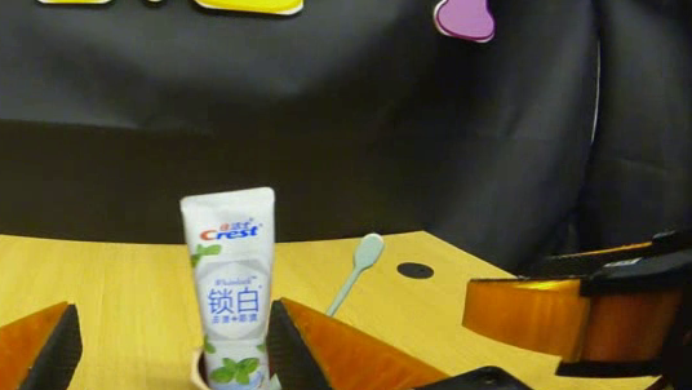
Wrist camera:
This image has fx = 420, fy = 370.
- nearest pick (the surface at (307, 358), the surface at (119, 280)): The surface at (307, 358).
- 3D dist the surface at (296, 274) to the surface at (100, 298): 236 millimetres.
- distance from camera to the surface at (252, 23): 442 millimetres.
- depth of the surface at (112, 251): 413 millimetres.
